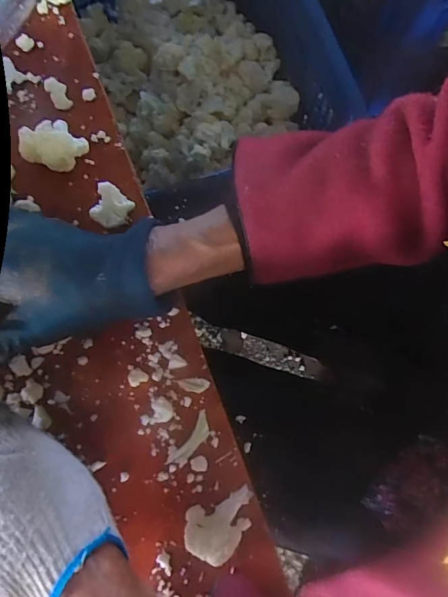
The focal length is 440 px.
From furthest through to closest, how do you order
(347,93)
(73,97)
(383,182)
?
(347,93) > (73,97) > (383,182)

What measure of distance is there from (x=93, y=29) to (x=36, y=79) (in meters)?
0.447

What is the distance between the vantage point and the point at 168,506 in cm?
29.5

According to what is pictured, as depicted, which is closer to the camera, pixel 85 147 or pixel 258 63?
pixel 85 147

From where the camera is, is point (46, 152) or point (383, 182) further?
point (46, 152)

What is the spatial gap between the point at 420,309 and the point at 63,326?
0.285m

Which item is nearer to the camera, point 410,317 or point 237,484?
point 237,484

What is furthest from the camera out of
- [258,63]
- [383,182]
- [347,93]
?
[258,63]

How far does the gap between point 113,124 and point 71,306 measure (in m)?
0.171

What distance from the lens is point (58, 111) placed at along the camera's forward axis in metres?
0.359

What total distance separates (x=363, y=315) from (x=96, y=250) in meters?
0.237

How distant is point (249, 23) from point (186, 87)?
0.167m

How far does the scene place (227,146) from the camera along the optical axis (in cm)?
53.4

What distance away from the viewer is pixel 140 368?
1.029 ft

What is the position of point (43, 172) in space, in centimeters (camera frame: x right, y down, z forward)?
(-14.4, -10.1, 34.7)

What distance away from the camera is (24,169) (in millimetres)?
346

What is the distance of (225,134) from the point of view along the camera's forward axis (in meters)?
0.533

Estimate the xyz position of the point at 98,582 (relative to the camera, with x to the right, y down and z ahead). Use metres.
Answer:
(-0.057, 0.130, 0.199)

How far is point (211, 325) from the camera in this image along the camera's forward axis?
423 mm

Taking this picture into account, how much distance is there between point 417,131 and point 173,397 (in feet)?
0.772

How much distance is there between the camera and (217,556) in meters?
0.272

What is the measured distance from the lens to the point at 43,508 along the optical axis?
21.6cm

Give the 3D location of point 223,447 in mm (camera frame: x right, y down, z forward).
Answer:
(0, 103, 301)
